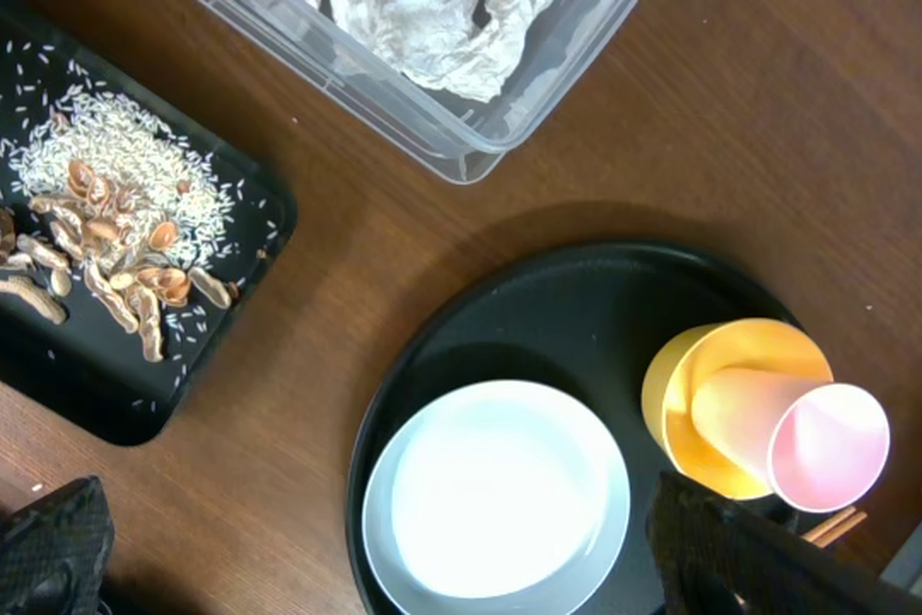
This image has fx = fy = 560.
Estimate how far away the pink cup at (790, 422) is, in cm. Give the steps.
Physical size ≈ 7.0 cm
Edge pixels: (779, 494), (798, 376)
Apparent size = √((798 − 779)² + (494 − 376)²) = 120 px
Depth = focal length × physical size / apparent size = 560 × 7.0 / 120 = 32.7 cm
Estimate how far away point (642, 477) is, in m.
0.404
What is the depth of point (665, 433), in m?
0.359
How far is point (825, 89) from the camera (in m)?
0.393
